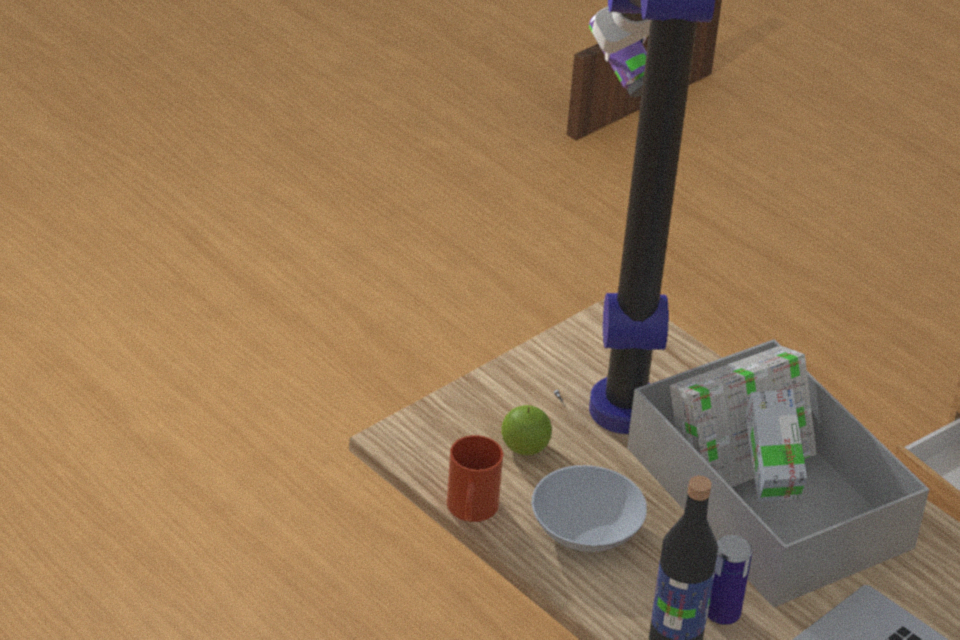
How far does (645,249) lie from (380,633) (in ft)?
4.327

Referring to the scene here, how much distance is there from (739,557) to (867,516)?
226 millimetres

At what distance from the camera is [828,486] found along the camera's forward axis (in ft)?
11.881

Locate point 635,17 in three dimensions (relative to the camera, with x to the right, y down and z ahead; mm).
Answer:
(237, -460, 3636)

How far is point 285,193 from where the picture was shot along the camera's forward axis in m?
5.587

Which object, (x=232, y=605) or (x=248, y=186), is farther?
(x=248, y=186)

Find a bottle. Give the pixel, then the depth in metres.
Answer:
[686,571], 3.223 metres

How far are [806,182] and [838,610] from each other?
2.466 meters

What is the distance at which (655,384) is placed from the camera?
3.603m

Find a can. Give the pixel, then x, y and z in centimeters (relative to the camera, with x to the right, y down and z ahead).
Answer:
(730, 579), at (34.8, 36.1, 332.5)

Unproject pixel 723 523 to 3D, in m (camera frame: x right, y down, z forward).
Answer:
(0.354, 0.296, 3.475)

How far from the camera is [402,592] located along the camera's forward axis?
4608 millimetres

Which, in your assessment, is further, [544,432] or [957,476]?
[957,476]

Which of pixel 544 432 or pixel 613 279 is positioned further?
pixel 613 279

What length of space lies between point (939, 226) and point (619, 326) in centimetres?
225.2

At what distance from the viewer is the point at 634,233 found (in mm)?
3477

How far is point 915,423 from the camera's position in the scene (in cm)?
508.1

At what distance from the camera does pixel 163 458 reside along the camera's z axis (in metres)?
4.862

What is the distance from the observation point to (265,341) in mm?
5166
